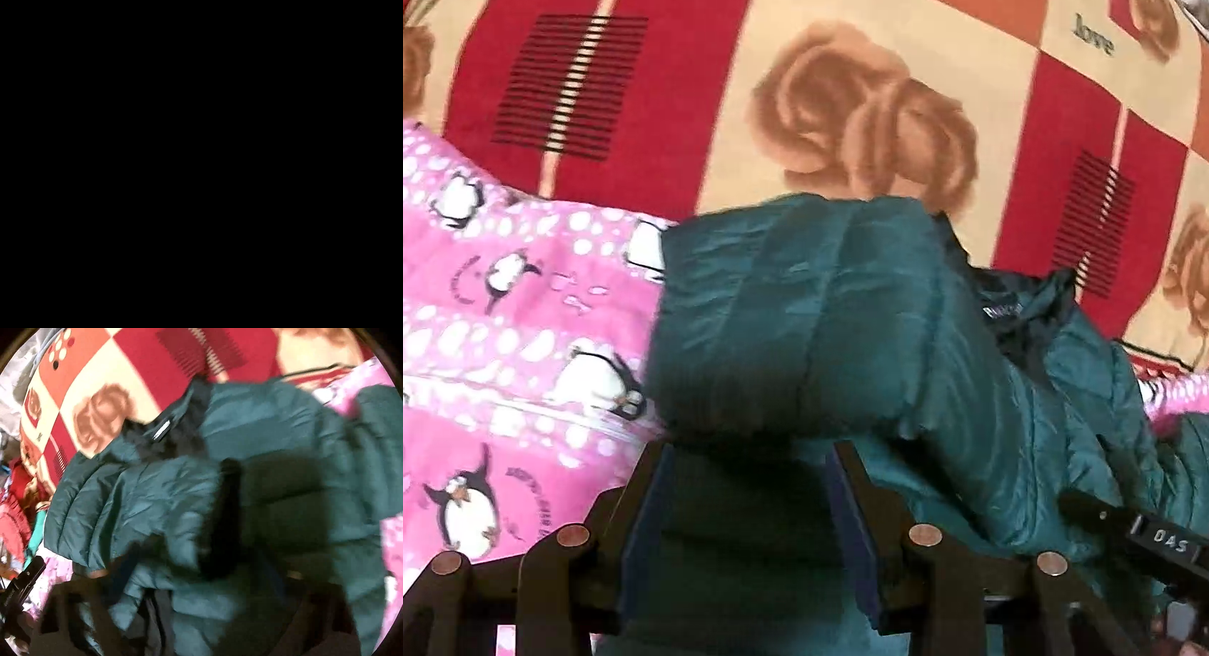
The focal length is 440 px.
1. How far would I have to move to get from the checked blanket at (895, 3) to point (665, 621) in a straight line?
That's roughly 43.9 centimetres.
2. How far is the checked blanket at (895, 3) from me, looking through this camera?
Looks like 29.4 centimetres.
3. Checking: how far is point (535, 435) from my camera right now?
Estimated at 18.2 centimetres.
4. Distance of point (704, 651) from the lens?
Looks like 13.1 centimetres.
